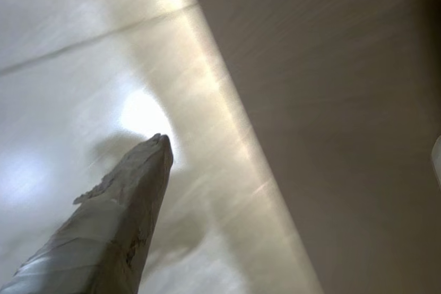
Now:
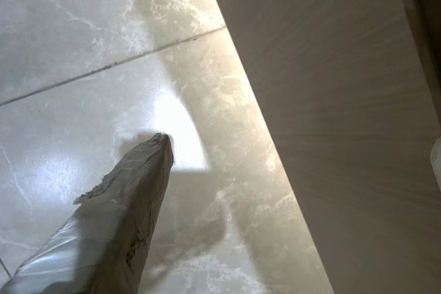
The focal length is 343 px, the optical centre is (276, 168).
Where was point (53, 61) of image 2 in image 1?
[4, 42]
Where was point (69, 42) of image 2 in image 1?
[21, 21]
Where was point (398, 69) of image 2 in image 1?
[383, 10]
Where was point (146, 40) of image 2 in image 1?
[109, 19]
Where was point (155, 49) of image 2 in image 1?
[121, 27]
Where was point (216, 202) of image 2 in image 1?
[191, 191]
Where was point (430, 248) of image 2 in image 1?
[422, 223]
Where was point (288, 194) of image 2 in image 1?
[266, 181]
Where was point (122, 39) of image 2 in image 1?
[81, 18]
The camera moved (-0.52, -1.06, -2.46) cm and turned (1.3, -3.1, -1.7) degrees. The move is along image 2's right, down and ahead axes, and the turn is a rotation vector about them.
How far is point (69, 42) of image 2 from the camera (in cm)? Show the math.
Match in image 1: (21, 21)
Lens distortion: small
Corrected for the turn = (21, 21) rotated by (-1.3, 3.1, 1.7) degrees = (55, 28)
Shift in x = 55 − 69 = -14 px
Pixels from centre = 55 − 276 = -221 px
Depth = (focal length × move right − pixels from centre × move ahead) / shift = (343 × (-0.52) − (-221) × (-2.46)) / (-14) = (-178.36 − 543.66) / (-14) = -722.02 / (-14) = 51.6 cm
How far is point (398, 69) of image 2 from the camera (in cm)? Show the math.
Match in image 1: (383, 10)
Lens distortion: small
Corrected for the turn = (383, 10) rotated by (-1.3, 3.1, 1.7) degrees = (407, 20)
Shift in y = 20 − 69 = -49 px
Pixels from centre = 20 − 168 = -148 px
Depth = (focal length × move down − pixels from centre × move ahead) / shift = (343 × (-1.06) − (-148) × (-2.46)) / (-49) = (-363.58 − 364.08) / (-49) = -727.66 / (-49) = 14.9 cm
